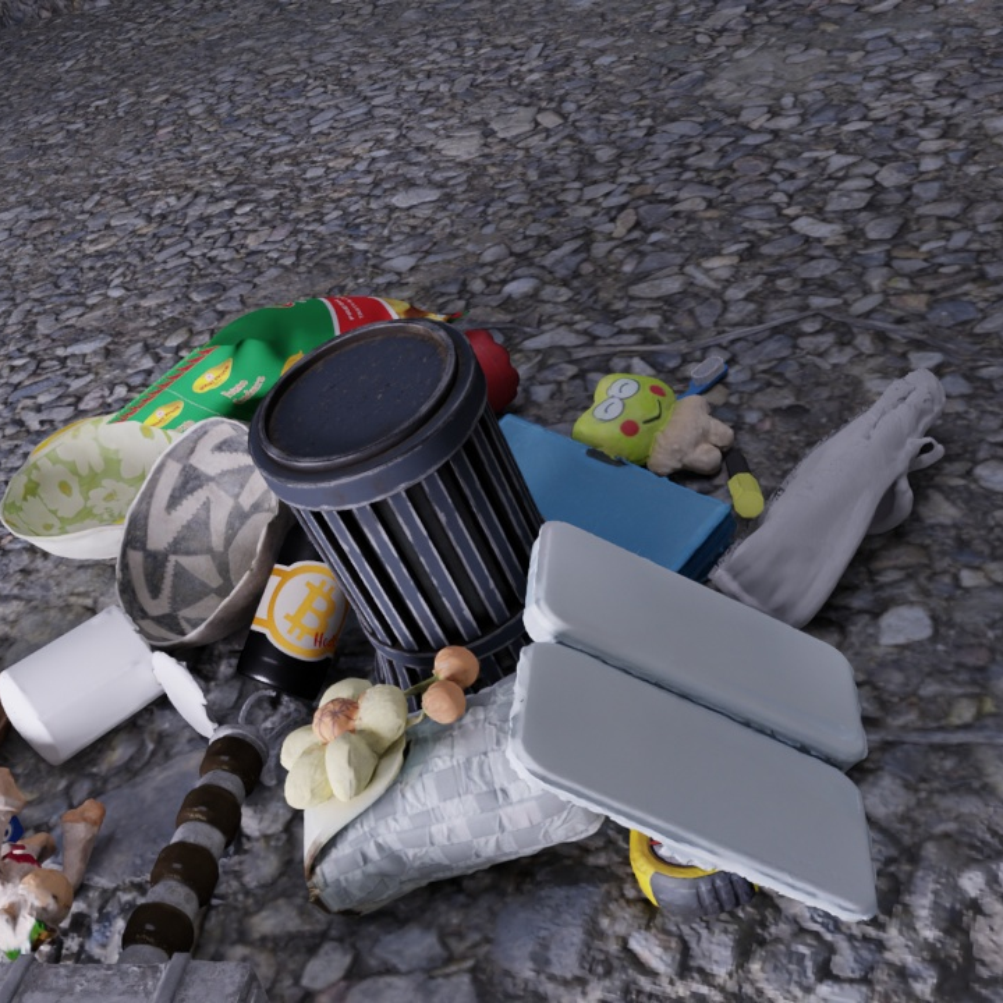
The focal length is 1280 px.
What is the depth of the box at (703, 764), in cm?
67.3
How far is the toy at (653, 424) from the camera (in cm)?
96.5
